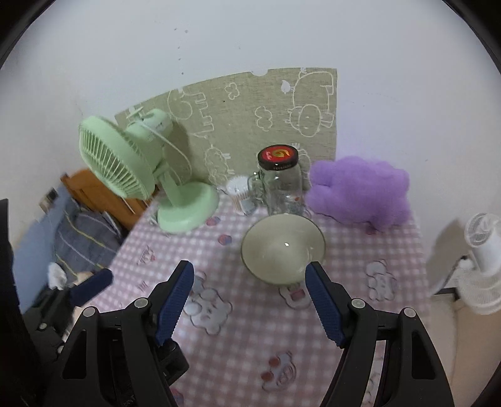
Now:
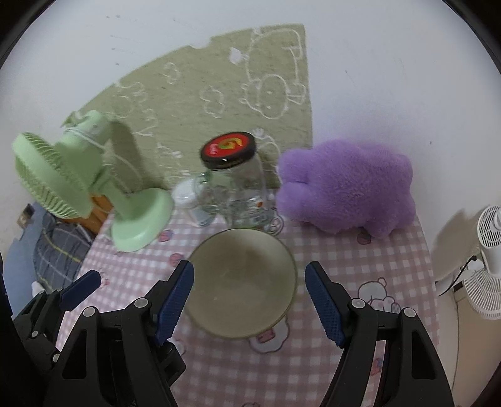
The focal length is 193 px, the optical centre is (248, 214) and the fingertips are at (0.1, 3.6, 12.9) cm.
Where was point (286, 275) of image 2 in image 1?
[317, 247]
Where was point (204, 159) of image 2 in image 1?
[261, 162]
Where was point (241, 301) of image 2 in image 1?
[283, 265]
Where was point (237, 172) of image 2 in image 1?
[284, 174]
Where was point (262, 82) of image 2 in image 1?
[303, 109]
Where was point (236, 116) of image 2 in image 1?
[280, 132]
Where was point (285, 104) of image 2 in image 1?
[318, 127]
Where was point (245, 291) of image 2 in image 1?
[285, 259]
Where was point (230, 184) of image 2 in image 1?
[273, 183]
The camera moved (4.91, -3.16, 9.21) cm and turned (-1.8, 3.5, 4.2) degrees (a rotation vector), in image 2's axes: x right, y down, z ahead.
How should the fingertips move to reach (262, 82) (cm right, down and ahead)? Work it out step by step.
In image 1: (303, 109)
Lens distortion: too large to triangulate
Depth by eye ≈ 22.1 cm
Right of the camera ≈ 1.9 cm
Down from the camera ≈ -18.2 cm
From the fingertips = (right, down, depth) - fingertips = (1.9, -18.2, 22.1) - (0.1, 3.6, 12.9) = (1.8, -21.8, 9.2) cm
Between the fingers? no
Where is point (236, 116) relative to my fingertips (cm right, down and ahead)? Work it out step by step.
In image 1: (280, 132)
Lens distortion: too large to triangulate
Depth by eye ≈ 27.1 cm
Right of the camera ≈ -1.9 cm
Down from the camera ≈ -15.1 cm
From the fingertips = (right, down, depth) - fingertips = (-1.9, -15.1, 27.1) - (0.1, 3.6, 12.9) = (-2.0, -18.7, 14.2) cm
Between the fingers? no
